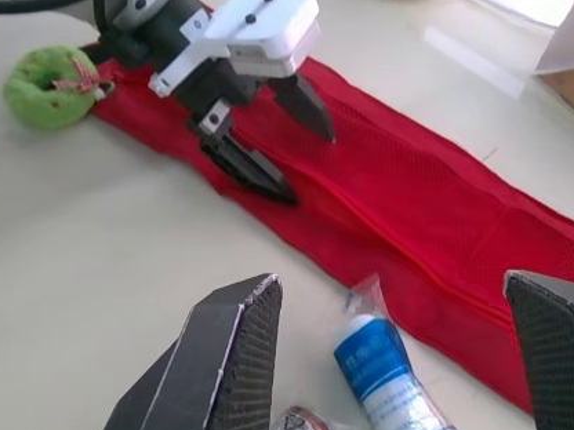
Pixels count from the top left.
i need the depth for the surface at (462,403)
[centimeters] 28.1 cm
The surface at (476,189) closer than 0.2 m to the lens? no
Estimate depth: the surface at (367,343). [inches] 10.5 in
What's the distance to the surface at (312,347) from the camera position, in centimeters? 29.5 cm
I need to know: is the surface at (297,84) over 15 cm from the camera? yes
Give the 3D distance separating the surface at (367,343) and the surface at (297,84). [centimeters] 17.7 cm
